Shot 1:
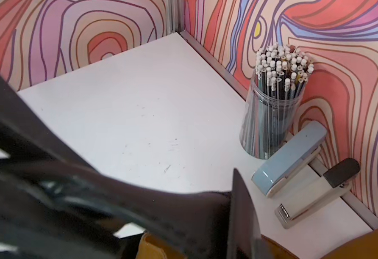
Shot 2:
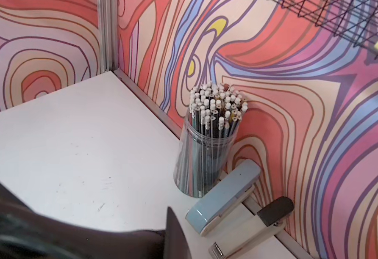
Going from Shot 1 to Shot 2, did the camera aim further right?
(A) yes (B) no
A
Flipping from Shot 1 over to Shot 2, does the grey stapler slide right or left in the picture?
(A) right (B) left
B
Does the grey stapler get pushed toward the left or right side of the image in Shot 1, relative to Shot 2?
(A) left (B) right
B
